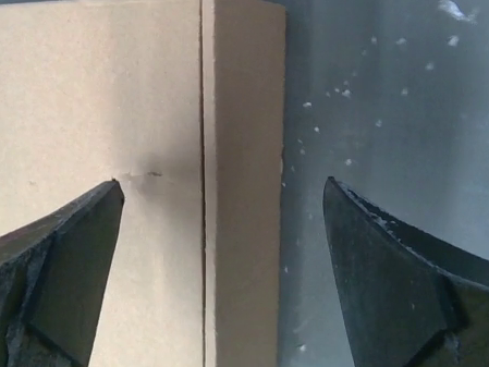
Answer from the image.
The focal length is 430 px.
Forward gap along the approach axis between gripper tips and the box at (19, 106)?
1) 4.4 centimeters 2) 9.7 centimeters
1)

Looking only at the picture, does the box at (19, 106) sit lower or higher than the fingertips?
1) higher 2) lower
1)

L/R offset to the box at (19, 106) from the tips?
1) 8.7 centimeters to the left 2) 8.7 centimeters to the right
1)

